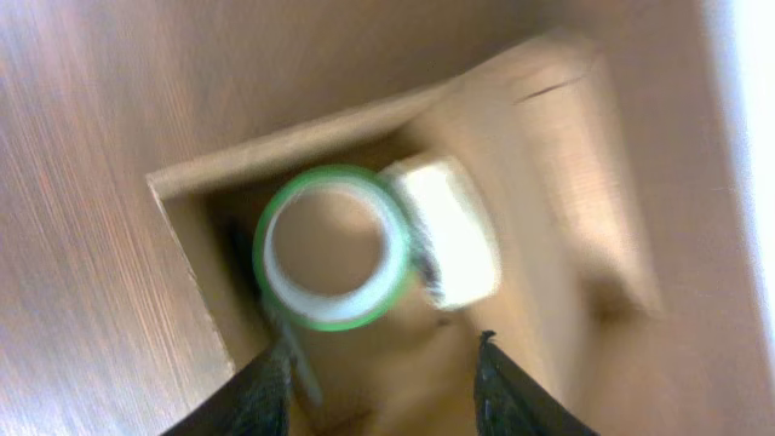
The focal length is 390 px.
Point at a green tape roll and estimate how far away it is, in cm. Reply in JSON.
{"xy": [329, 314], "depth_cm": 25.2}
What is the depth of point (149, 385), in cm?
26.1
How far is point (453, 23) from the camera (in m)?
0.303
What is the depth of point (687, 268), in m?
0.359
